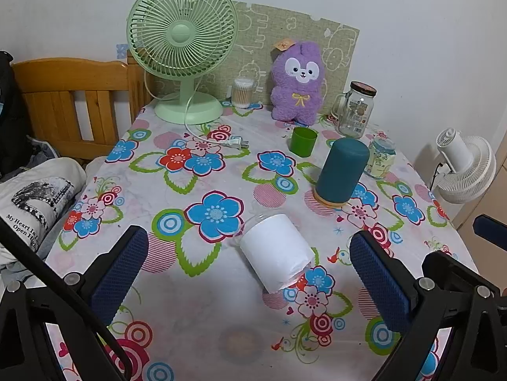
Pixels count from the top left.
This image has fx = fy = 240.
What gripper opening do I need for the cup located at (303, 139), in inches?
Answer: 1.9 in
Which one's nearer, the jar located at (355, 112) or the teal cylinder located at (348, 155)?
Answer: The teal cylinder
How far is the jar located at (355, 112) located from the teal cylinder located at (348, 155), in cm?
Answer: 29.6 cm
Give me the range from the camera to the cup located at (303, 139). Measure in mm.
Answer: 473 mm
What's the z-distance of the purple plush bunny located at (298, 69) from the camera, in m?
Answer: 0.571 m
